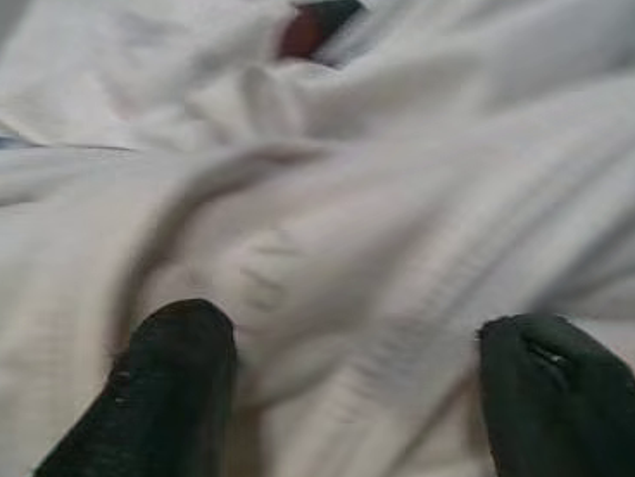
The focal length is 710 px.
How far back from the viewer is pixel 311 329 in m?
0.109

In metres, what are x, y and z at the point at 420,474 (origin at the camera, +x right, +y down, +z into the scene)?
(0.015, 0.035, 0.104)

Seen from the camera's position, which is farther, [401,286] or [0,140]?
[0,140]

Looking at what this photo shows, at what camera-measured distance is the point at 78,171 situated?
0.143 metres

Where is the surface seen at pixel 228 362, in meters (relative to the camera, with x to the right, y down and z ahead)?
(-0.012, 0.017, 0.093)

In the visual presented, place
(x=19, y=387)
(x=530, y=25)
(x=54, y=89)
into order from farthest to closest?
(x=54, y=89), (x=530, y=25), (x=19, y=387)

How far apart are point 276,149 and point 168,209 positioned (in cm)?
2.7

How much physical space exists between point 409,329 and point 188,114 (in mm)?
106

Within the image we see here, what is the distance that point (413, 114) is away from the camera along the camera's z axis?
0.511ft

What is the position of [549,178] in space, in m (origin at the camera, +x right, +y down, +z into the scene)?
(0.036, -0.009, 0.111)

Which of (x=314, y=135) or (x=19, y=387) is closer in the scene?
(x=19, y=387)

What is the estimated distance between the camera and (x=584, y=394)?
7.6cm

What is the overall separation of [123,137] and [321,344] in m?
0.137

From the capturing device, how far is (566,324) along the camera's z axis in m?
0.092

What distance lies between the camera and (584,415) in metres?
0.073

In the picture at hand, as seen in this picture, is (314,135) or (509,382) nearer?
(509,382)

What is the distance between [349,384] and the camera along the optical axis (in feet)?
0.354

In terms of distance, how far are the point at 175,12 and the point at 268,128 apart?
0.142 metres

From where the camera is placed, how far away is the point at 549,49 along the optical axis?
0.144m

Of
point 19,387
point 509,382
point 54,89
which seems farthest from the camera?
point 54,89

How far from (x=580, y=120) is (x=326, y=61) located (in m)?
0.078

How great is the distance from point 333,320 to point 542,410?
0.123 feet

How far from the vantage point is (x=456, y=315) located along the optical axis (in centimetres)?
10.6
